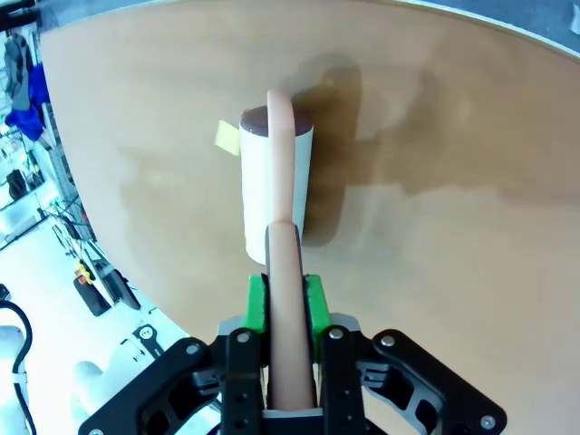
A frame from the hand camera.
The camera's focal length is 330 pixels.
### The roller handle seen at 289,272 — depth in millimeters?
145 mm.

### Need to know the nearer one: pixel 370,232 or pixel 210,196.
Pixel 370,232.

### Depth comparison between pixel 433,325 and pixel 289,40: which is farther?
Pixel 433,325.

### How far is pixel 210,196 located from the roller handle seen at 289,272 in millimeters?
178 mm.

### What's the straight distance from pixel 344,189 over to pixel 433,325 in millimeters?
115 mm.

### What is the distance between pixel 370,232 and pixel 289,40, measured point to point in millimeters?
128 mm.

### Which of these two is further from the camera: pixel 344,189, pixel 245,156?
Pixel 344,189.

